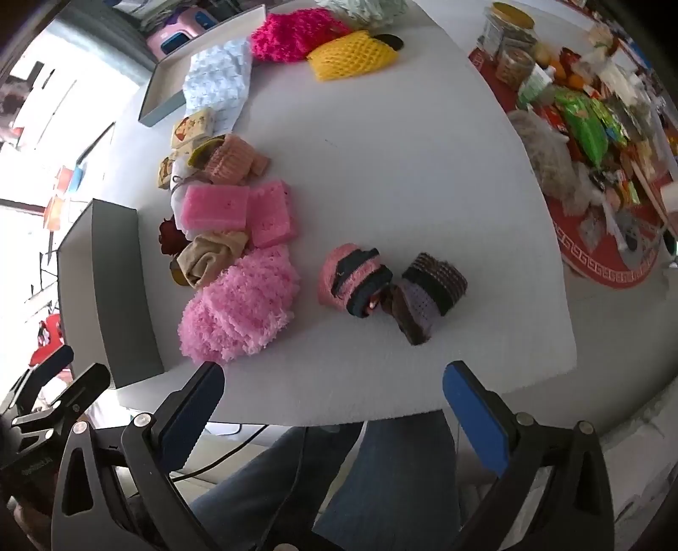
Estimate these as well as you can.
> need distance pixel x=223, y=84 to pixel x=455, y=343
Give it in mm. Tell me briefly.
Best guess: 477 millimetres.
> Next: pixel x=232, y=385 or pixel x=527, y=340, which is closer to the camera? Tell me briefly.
Pixel x=527, y=340 is the nearer one.
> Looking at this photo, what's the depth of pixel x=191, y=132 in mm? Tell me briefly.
Estimated at 292 millimetres.
